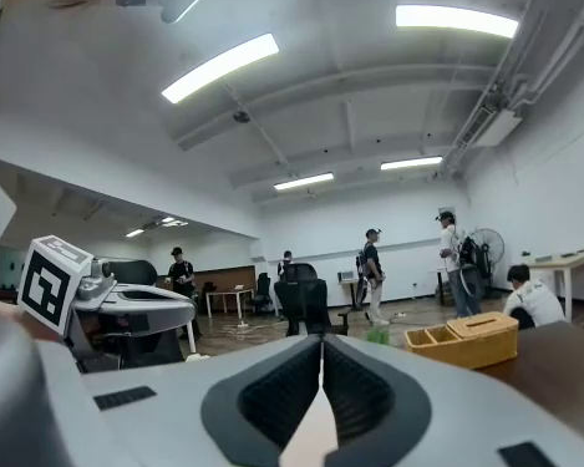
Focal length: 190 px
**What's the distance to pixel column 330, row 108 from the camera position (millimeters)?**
Roughly 2683 mm

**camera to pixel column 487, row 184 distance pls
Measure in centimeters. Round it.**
Roughly 263 cm

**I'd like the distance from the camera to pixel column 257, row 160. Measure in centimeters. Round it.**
Roughly 394 cm

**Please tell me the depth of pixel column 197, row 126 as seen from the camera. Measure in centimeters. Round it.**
Roughly 282 cm

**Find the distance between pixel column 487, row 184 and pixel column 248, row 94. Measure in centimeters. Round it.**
Roughly 479 cm

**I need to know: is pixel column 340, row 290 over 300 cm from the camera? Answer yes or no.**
Yes

